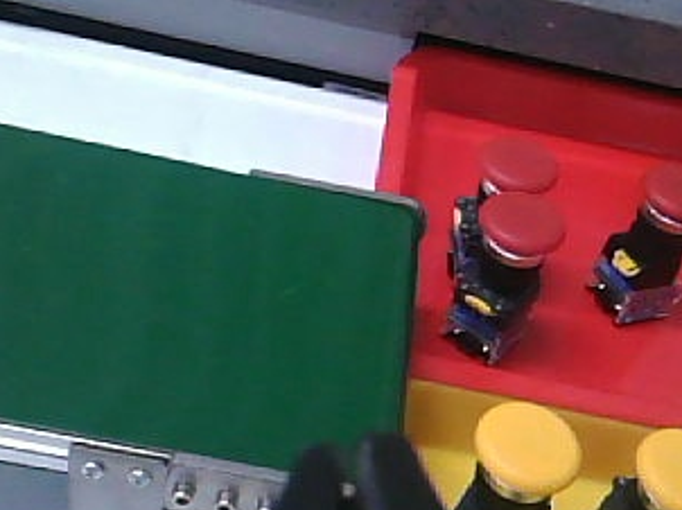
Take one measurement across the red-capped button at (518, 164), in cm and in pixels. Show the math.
True span ≈ 3.5 cm
Edges: (481, 161), (555, 167)
Span in pixels = √((555 - 481)² + (167 - 161)²) = 74 px
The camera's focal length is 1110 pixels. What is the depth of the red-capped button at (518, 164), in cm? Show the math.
Distance from the camera = focal length × true span / span in pixels = 1110 × 3.5 / 74 = 52.5 cm
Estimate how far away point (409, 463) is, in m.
0.10
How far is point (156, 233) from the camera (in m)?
0.45
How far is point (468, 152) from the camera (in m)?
0.64
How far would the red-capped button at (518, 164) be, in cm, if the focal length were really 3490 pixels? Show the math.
Distance from the camera = focal length × true span / span in pixels = 3490 × 3.5 / 74 = 165.1 cm
